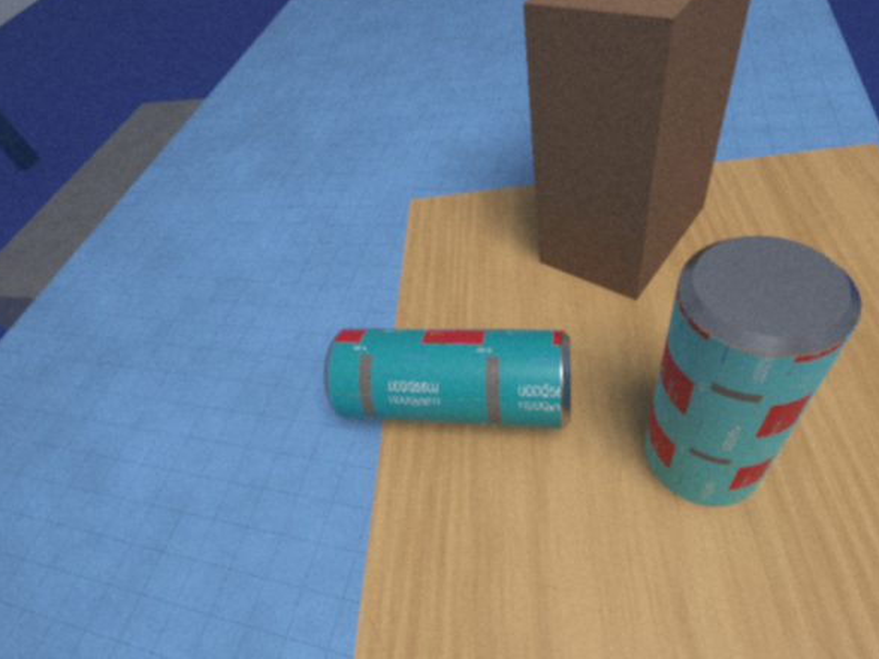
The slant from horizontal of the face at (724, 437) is 90 degrees.
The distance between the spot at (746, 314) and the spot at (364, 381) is 19 cm.
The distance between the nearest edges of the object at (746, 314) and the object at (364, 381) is 4 cm.
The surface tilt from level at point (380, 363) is 21 degrees.
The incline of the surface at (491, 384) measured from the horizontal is 41 degrees.
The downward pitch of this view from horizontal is 51 degrees.
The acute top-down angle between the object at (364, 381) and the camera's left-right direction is 8 degrees.
